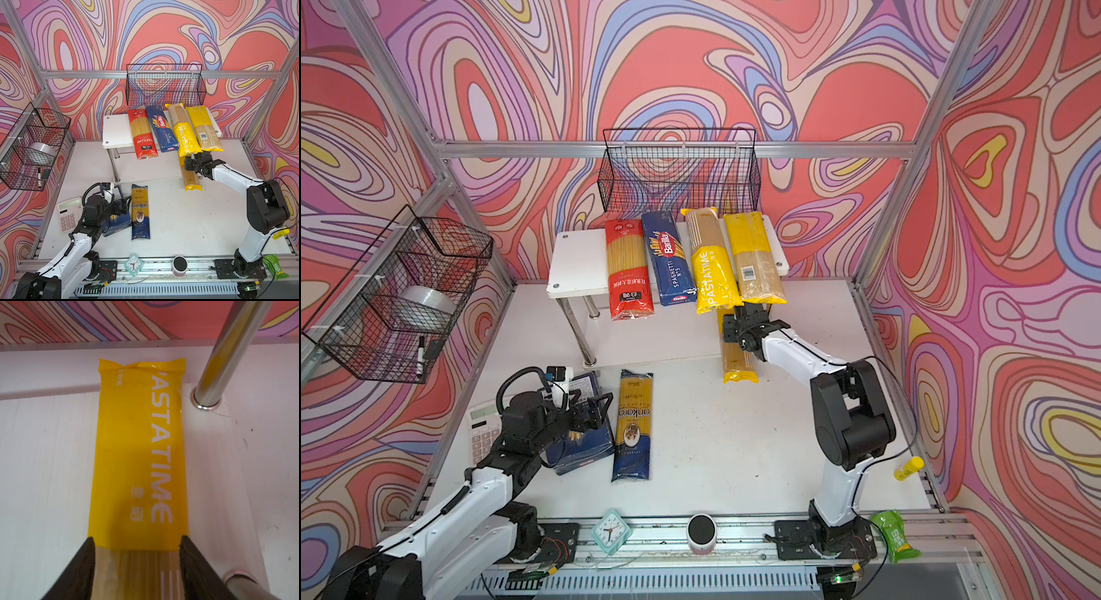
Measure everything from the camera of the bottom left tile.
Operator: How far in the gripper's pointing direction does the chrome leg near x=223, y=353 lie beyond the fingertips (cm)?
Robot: Roughly 9 cm
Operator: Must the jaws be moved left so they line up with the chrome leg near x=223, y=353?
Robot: No
